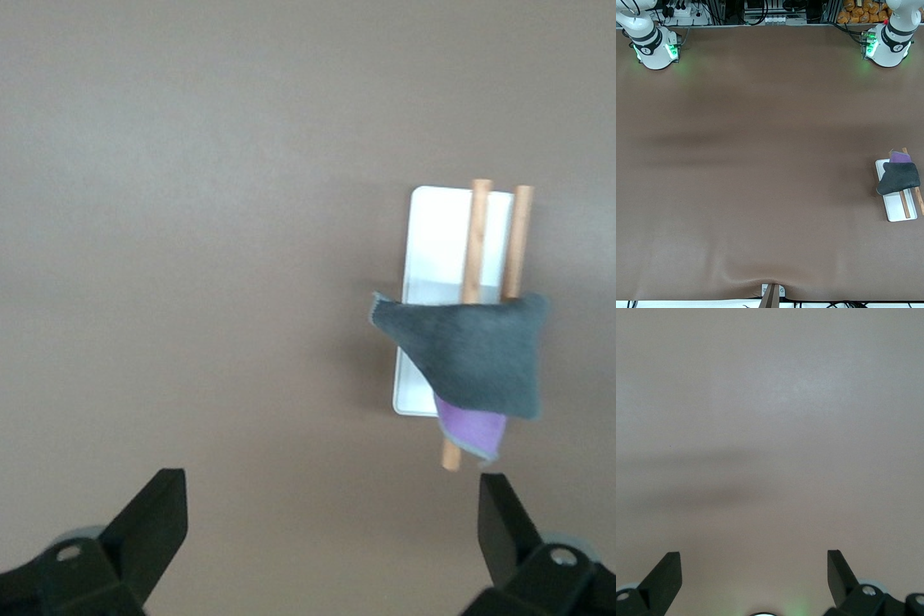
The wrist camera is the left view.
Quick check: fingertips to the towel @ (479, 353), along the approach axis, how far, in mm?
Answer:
about 231 millimetres
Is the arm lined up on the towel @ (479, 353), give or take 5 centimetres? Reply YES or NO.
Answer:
NO
